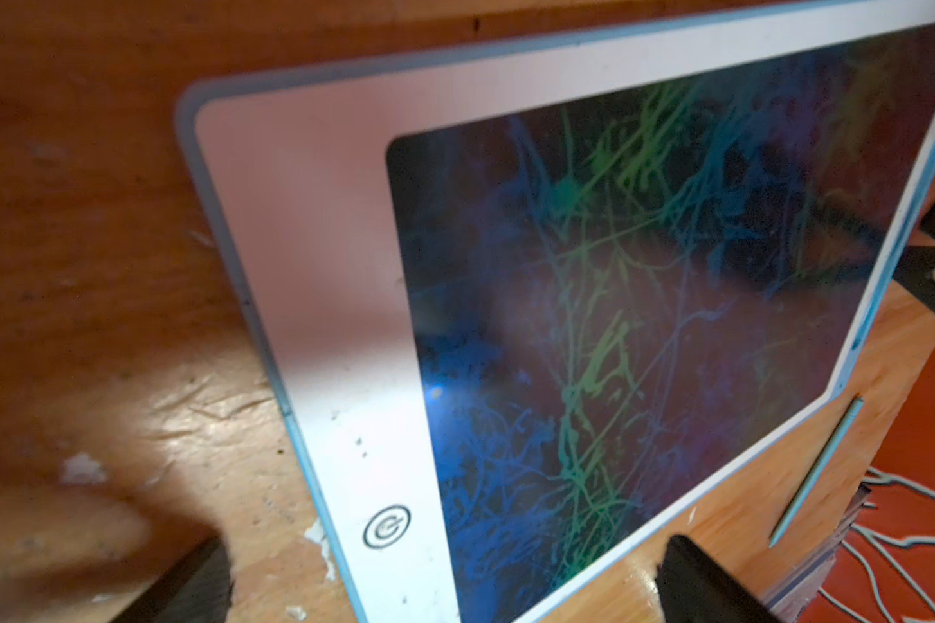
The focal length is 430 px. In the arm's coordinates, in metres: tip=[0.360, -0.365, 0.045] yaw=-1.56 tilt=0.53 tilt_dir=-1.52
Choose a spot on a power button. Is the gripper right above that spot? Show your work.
Power button: at (388, 528)
Going straight down, the gripper lands at: (400, 495)
Error right in the picture ≈ -0.004 m
Error up in the picture ≈ -0.010 m
Picture right, in the arm's axes = (cos(yaw), sin(yaw)) = (cos(-1.56), sin(-1.56)) = (0.011, -1.000)
Picture up, in the arm's axes = (-sin(yaw), cos(yaw)) = (1.000, 0.011)
Move = error right × picture right + error up × picture up = -0.004 × (0.011, -1.000) + (-0.010) × (1.000, 0.011) = (-0.010, 0.004) m
New position = tip + move = (0.360, -0.365) + (-0.010, 0.004) = (0.350, -0.361) m
Length of the move = √((-0.010)² + 0.004²) = 0.011 m
Lined up (within 0.02 m)? 0.011 < 0.02, so yes
